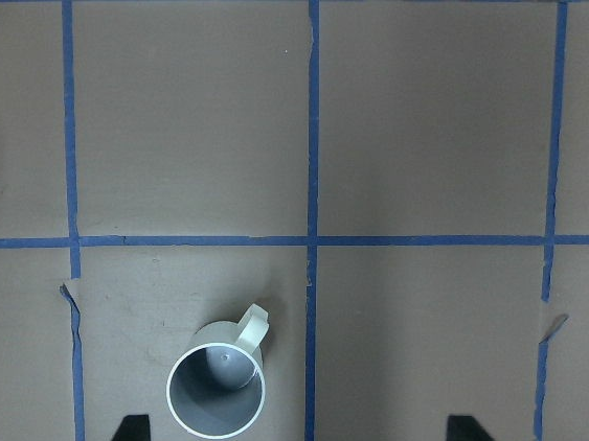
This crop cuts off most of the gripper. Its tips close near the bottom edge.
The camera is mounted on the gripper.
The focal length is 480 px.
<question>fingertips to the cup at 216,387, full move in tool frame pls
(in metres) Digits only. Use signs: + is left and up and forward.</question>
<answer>[0.055, -0.117, 0.328]</answer>
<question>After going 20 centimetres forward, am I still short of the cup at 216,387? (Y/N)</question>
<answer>Y</answer>
